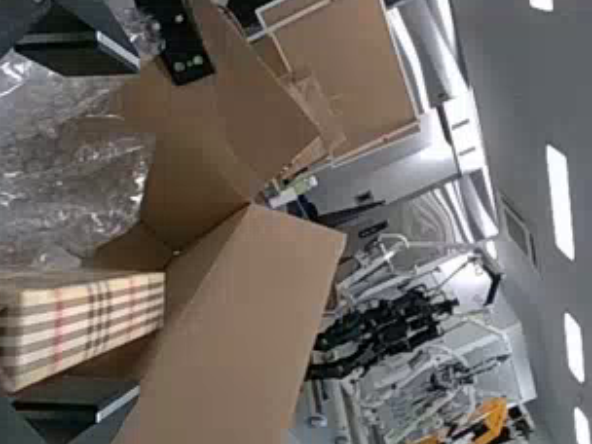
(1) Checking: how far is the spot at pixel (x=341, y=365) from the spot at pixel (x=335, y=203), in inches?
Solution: 114.7 in
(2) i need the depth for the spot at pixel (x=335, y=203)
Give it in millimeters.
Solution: 5739 mm
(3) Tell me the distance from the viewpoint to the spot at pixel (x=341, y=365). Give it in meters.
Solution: 3.154 m
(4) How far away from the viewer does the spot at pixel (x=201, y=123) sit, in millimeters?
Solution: 354 mm
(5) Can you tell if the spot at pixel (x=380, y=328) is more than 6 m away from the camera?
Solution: Nope
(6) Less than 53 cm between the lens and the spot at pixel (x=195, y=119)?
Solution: Yep
